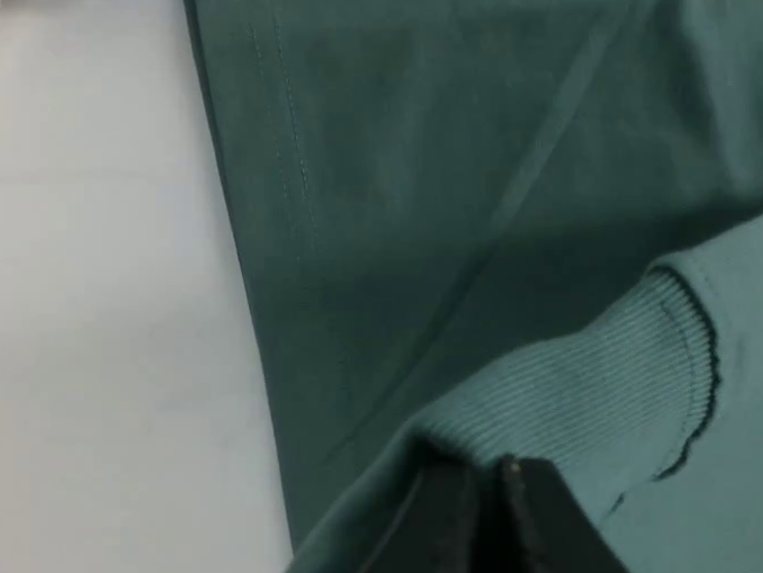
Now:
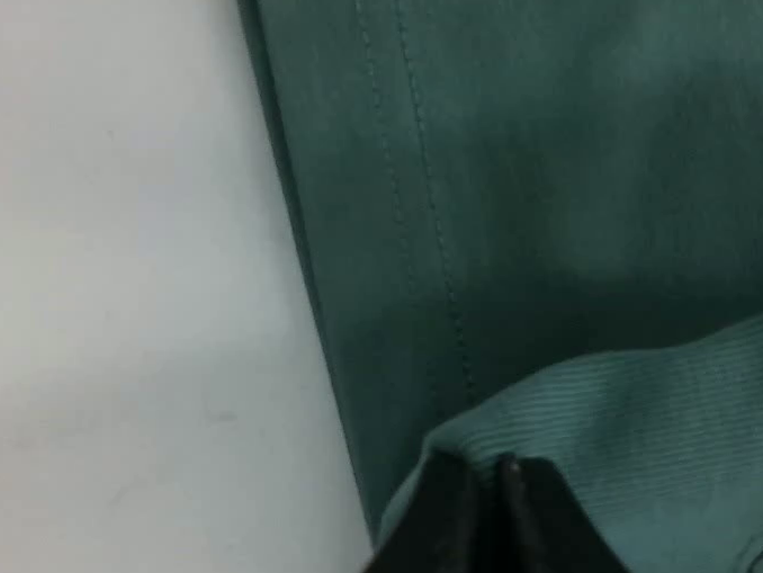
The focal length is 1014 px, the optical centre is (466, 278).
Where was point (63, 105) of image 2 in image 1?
[203, 211]
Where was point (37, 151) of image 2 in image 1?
[188, 236]
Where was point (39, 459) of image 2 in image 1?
[176, 416]
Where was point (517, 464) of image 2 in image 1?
on the gripper
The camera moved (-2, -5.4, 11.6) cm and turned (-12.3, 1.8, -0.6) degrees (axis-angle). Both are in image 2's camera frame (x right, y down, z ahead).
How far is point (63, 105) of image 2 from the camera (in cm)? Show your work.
Match in image 1: (203, 211)
Lens distortion: small
Without the rotation = (203, 211) rotated by (12.3, -1.8, 0.6) degrees = (160, -19)
Parallax in y = -19 − 105 = -124 px
Pixels from centre = -19 − 278 = -297 px
Depth = (focal length × move down − pixels from centre × move ahead) / parallax = (1014 × (-5.4) − (-297) × 11.6) / (-124) = (-5475.6 − (-3445.2)) / (-124) = -2030.4 / (-124) = 16.4 cm
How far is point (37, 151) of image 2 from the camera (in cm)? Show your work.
Match in image 1: (188, 236)
Lens distortion: small
Without the rotation = (188, 236) rotated by (12.3, -1.8, 0.6) degrees = (145, 8)
Parallax in y = 8 − 151 = -143 px
Pixels from centre = 8 − 278 = -270 px
Depth = (focal length × move down − pixels from centre × move ahead) / parallax = (1014 × (-5.4) − (-270) × 11.6) / (-143) = (-5475.6 − (-3132)) / (-143) = -2343.6 / (-143) = 16.4 cm
